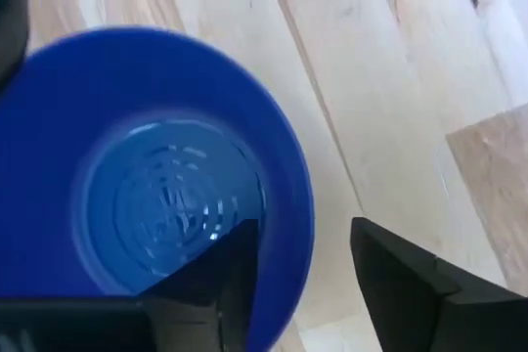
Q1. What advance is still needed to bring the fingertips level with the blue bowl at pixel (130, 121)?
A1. It's 1.6 in.

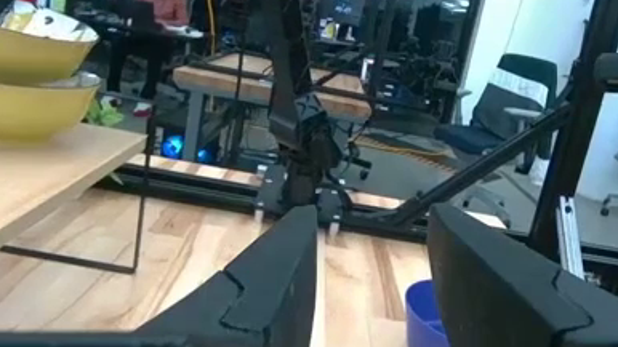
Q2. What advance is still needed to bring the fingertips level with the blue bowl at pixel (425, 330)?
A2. It's 11.5 in.

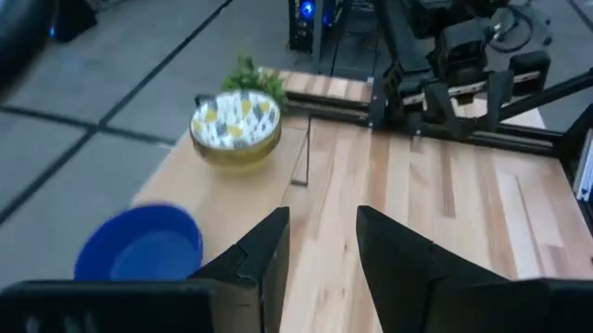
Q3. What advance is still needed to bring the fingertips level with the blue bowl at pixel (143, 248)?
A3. It's 8.5 in.

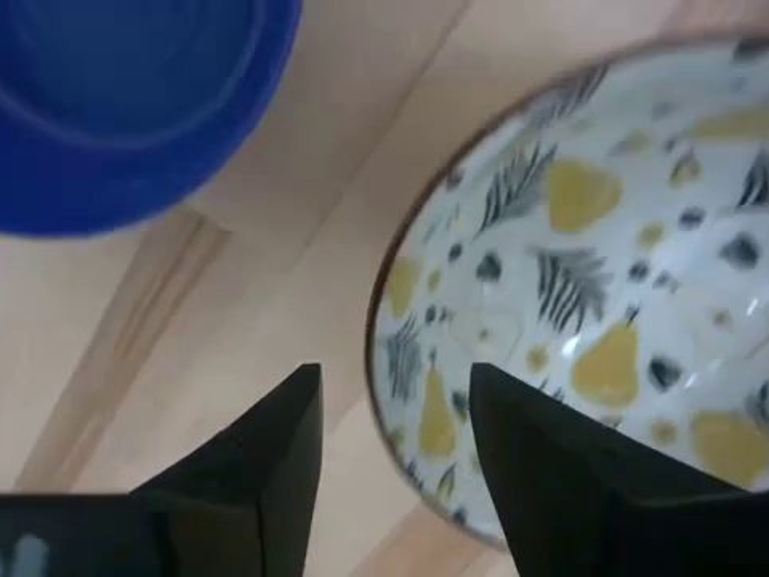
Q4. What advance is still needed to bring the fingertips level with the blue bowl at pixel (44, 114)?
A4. It's 2.1 in.

